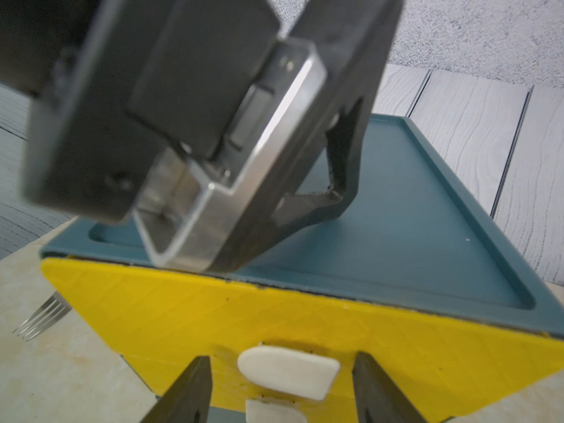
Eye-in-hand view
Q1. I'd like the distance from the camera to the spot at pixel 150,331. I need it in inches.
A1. 4.0 inches

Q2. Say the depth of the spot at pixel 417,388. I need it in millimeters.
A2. 98 millimeters

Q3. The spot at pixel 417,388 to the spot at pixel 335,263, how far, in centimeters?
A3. 6.5 centimeters

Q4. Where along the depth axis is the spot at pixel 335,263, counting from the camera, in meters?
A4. 0.091 meters

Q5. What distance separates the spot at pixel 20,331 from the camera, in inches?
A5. 10.5 inches

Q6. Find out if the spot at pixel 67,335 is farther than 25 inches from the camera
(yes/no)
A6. no

